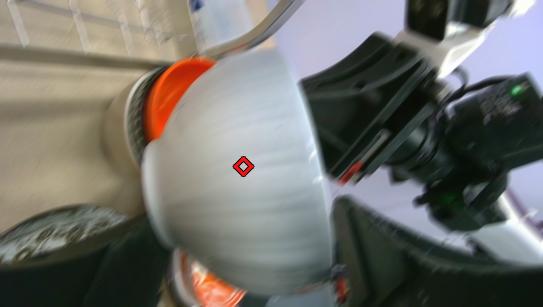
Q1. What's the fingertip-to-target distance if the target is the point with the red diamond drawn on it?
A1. Roughly 60 mm.

